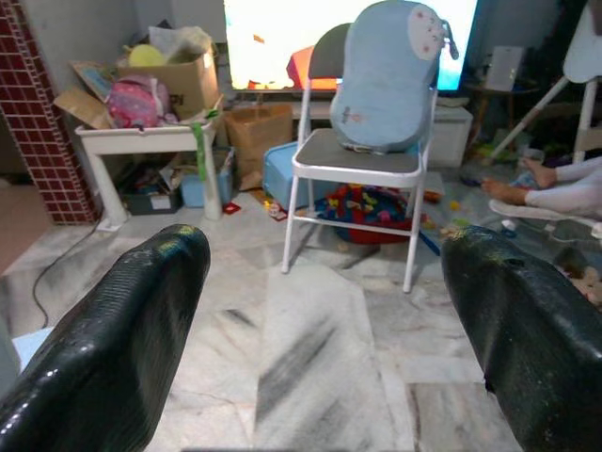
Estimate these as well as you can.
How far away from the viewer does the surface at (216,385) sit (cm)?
97.4 cm
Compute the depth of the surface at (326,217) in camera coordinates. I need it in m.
1.546 m
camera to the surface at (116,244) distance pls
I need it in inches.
56.9 in
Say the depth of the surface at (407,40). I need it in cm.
113.5 cm
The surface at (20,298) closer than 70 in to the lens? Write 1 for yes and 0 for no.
1
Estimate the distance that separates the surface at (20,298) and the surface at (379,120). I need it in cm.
126.6 cm
